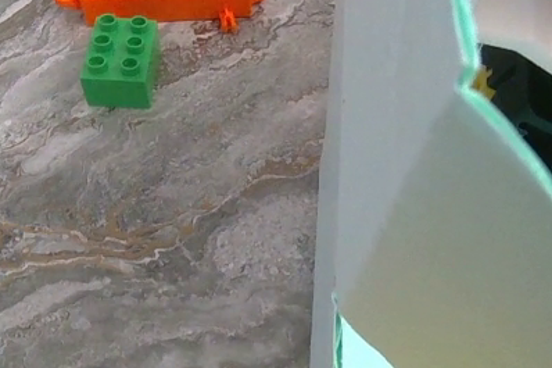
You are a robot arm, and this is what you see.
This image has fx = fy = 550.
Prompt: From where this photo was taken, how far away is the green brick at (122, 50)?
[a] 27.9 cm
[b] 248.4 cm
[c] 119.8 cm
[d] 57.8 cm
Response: a

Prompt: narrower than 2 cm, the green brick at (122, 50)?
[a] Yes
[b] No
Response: b

